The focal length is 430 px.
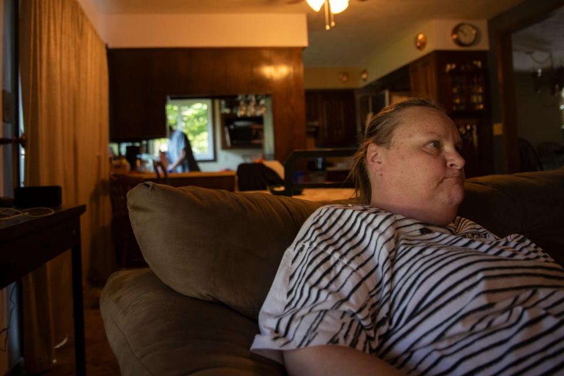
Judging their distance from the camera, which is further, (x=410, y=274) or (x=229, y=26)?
(x=229, y=26)

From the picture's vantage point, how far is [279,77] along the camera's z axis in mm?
5258

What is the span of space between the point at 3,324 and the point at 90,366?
0.45 m

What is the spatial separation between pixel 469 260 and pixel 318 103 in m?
7.23

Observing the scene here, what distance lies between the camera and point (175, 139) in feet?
17.1

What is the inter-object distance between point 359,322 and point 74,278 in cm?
146

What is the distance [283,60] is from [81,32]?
2394 millimetres

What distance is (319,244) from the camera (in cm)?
82

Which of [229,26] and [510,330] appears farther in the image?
[229,26]

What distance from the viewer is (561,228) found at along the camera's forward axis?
150 cm

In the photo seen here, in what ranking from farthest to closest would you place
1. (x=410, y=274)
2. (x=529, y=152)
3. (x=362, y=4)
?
1. (x=529, y=152)
2. (x=362, y=4)
3. (x=410, y=274)

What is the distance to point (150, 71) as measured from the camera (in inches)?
198

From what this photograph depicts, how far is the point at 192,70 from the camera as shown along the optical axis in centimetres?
512

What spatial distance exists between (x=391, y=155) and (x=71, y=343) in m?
2.31

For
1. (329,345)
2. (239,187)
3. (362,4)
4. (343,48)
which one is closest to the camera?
(329,345)

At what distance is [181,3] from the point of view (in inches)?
185

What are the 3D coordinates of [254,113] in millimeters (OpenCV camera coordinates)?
(-356, -948, 5496)

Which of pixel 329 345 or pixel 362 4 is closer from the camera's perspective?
pixel 329 345

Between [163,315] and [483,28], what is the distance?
6.11m

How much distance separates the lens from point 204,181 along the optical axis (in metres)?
4.29

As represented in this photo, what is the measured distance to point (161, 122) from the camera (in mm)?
5074

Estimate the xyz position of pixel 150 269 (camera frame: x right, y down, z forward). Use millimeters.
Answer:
(-325, 203, 1066)

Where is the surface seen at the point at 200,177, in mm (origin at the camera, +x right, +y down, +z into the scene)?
(-814, -108, 4281)
